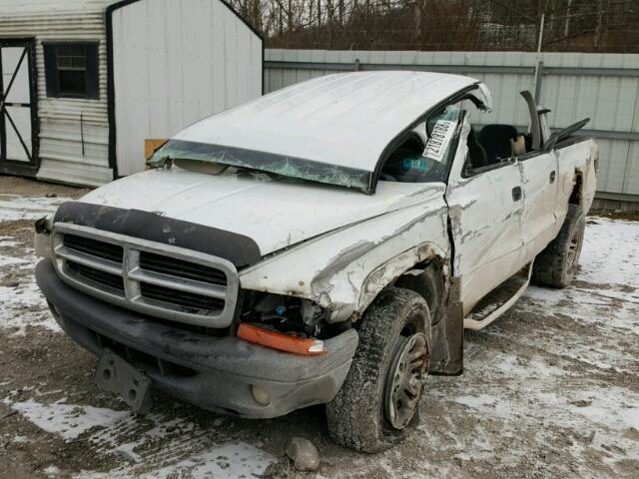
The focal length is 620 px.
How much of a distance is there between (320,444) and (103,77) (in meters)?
9.09

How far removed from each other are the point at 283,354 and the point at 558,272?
4.24 meters

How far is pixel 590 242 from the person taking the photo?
26.8 ft

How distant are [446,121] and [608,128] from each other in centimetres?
780

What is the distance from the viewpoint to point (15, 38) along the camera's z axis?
11398mm

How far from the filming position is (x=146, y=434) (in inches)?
123

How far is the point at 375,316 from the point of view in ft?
9.41

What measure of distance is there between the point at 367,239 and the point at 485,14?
1481 centimetres

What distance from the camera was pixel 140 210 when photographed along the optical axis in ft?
9.01

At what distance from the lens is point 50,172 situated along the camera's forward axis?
11.6 metres

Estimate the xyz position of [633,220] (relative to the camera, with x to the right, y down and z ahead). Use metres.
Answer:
(5.05, -0.31, 9.96)

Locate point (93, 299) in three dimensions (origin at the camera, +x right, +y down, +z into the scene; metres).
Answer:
(-1.06, 0.28, 2.91)

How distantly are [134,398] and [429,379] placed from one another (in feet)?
6.35

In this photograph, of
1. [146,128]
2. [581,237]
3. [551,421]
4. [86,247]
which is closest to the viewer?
[86,247]

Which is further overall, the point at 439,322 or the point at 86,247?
the point at 439,322

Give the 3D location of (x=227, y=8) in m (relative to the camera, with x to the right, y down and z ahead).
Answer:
(-1.82, -4.56, 12.23)

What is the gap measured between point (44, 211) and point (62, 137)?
2779 mm

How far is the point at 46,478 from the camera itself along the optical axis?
2.74m

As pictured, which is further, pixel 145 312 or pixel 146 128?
pixel 146 128

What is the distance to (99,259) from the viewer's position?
2.80 meters

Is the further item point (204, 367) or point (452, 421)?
point (452, 421)

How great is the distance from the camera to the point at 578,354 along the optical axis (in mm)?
4441

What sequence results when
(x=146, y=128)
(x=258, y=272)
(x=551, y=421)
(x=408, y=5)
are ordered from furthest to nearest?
(x=408, y=5), (x=146, y=128), (x=551, y=421), (x=258, y=272)
